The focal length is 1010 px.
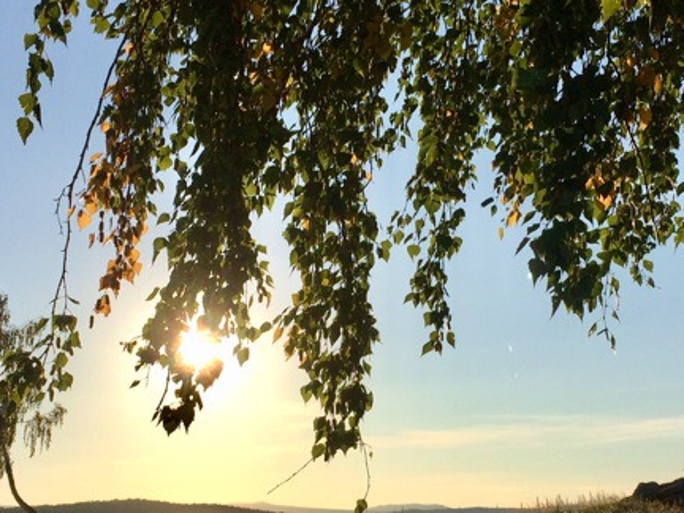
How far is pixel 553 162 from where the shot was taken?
17.1 ft

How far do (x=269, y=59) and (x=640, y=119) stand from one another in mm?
2528

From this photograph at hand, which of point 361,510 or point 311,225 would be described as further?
point 311,225

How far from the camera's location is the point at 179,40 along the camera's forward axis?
6.87m

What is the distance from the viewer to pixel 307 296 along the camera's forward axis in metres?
7.46

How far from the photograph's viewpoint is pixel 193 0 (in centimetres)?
581

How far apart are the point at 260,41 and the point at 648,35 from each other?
2761mm

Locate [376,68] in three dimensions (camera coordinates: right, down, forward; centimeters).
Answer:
(25, -133, 737)

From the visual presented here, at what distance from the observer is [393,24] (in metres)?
7.54

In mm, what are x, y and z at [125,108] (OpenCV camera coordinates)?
(-1393, -948, 6719)

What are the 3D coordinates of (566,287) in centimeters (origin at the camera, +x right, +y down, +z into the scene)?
(127, 18, 568)

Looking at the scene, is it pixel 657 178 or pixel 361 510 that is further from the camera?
pixel 657 178

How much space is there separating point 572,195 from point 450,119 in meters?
4.18

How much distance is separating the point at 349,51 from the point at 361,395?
2.41m

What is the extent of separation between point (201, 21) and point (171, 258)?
1354 mm

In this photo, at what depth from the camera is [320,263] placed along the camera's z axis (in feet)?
24.3

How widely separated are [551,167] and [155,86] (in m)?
2.81

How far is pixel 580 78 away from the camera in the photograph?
16.7 feet

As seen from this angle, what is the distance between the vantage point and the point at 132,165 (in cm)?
732

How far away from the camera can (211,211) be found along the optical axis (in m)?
5.68
